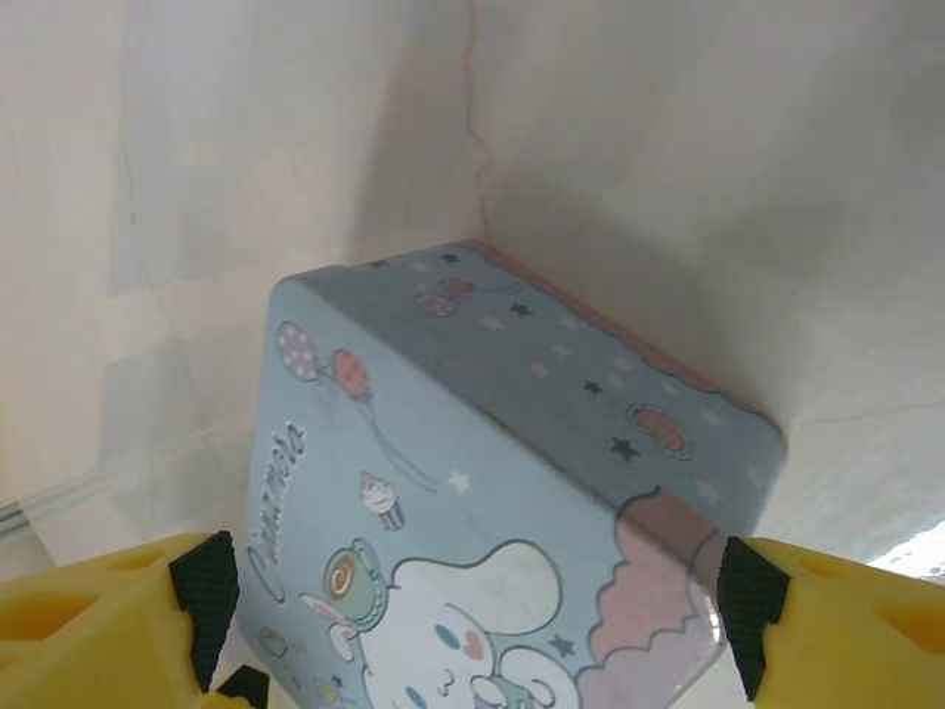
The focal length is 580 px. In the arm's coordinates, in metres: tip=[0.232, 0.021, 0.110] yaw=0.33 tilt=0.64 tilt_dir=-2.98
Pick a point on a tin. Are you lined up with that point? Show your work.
Tin: at (488, 442)
Going straight down, the gripper lands at: (568, 478)
Error right in the image ≈ -0.017 m
Error up in the image ≈ 0.005 m
Image right, in the arm's axes = (cos(yaw), sin(yaw)) = (cos(0.33), sin(0.33)) = (0.946, 0.324)
Image up, in the arm's axes = (-sin(yaw), cos(yaw)) = (-0.324, 0.946)
Move = error right · image right + error up · image up = -0.017 · (0.946, 0.324) + 0.005 · (-0.324, 0.946) = (-0.018, -0.001) m
New position = tip + move = (0.232, 0.021) + (-0.018, -0.001) = (0.214, 0.020) m
Distance to move = √((-0.018)² + (-0.001)²) = 0.018 m
Lined up (within 0.02 m)? 0.018 < 0.02, so yes
